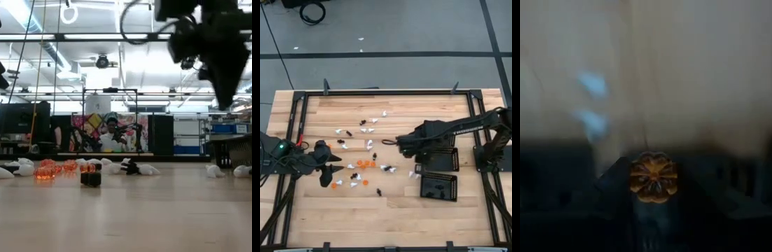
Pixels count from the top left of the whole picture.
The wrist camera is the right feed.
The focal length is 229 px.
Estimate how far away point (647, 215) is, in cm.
22.1
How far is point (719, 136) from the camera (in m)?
0.207
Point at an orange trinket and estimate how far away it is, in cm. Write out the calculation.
Position in the image: (652, 177)
Edge pixels: (653, 153), (653, 202)
Apparent size = 202 - 153 = 49 px
True size: about 2.2 cm
Depth = focal length * true size / apparent size = 229 * 2.2 / 49 = 10.3 cm
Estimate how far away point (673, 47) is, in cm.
18.4
